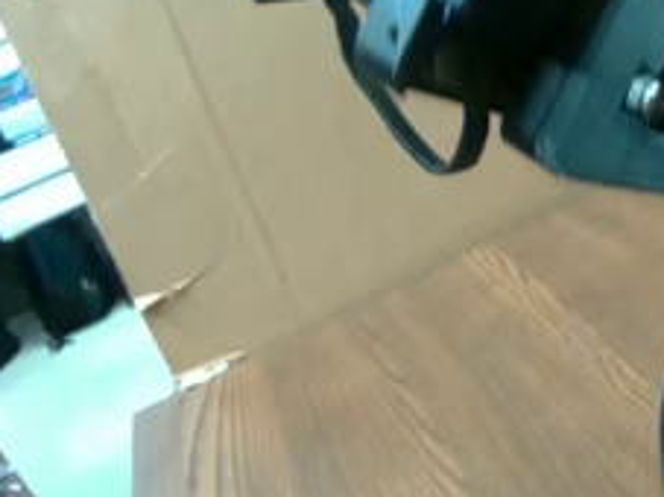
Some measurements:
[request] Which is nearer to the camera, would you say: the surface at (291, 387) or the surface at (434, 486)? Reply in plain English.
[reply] The surface at (434, 486), it seems.
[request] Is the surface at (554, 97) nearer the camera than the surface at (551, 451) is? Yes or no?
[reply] Yes.
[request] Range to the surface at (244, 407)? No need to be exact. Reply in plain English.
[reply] Depth: 96 cm.
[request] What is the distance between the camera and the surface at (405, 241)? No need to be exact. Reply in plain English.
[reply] Depth: 105 cm.
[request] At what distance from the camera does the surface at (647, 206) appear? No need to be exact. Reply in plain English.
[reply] About 99 cm from the camera.
